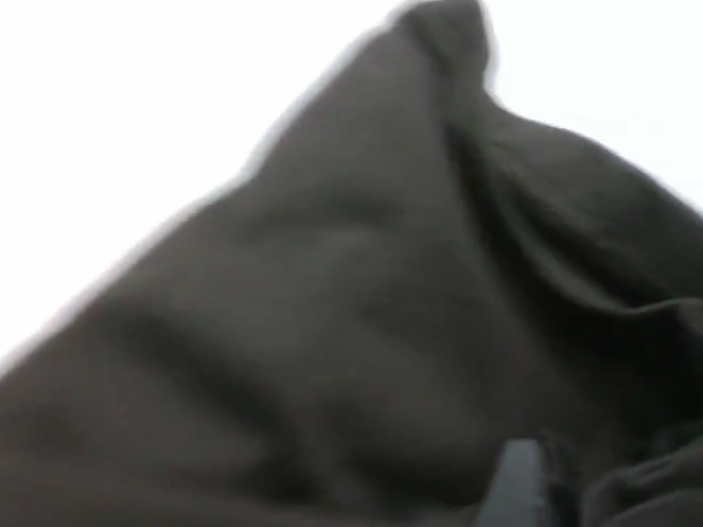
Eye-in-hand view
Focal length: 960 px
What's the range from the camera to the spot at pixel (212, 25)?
11.5 in
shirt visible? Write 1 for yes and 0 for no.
1
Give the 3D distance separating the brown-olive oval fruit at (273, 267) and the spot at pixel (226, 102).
I don't see a brown-olive oval fruit.
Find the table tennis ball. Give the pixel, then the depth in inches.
I can't find the table tennis ball in this picture.
